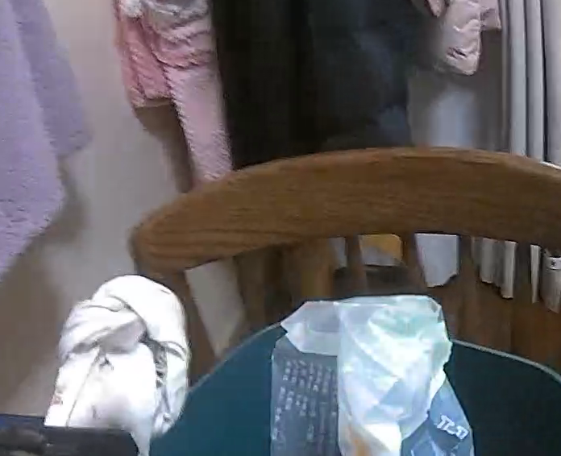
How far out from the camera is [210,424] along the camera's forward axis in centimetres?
35.1

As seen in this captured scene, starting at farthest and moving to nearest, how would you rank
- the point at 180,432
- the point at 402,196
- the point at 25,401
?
the point at 25,401 → the point at 402,196 → the point at 180,432

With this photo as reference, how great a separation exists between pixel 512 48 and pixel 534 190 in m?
0.80

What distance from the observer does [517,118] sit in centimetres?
120.5

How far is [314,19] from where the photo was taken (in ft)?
2.69

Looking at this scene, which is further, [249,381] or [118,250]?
[118,250]

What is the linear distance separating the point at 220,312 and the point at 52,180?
33.50 inches

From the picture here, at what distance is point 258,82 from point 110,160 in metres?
0.32

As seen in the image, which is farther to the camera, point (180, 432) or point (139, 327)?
point (180, 432)

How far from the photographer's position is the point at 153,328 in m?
0.19

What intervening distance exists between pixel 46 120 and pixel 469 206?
0.52 meters

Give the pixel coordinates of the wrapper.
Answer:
[371, 407]

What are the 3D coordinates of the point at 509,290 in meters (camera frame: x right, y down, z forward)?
(0.579, 0.149, 1.456)

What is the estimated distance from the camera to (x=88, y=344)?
18.0 cm

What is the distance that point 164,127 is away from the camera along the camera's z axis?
1.25 m

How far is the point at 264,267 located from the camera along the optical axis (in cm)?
167.8

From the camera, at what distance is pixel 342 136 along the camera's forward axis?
86.9 cm

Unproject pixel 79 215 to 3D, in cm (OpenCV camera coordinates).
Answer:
(-34.3, -3.2, 99.6)
